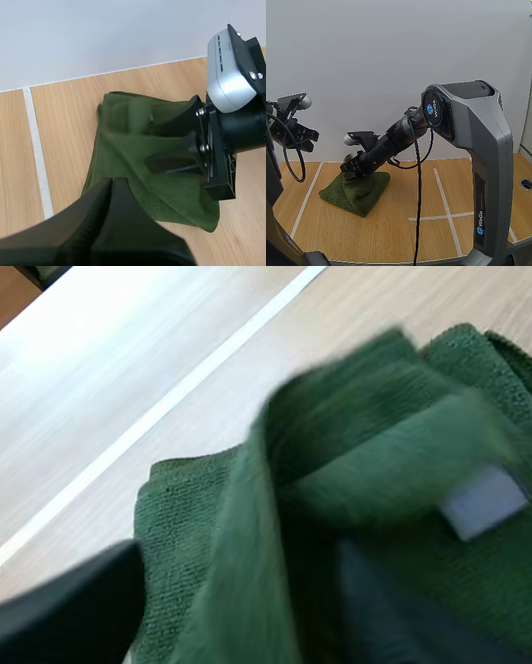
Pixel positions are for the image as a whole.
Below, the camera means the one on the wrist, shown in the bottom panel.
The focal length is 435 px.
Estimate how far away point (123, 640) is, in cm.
10.9
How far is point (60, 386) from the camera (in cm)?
31.0
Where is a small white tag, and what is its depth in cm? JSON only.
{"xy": [483, 500], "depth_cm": 13.1}
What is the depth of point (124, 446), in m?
0.257
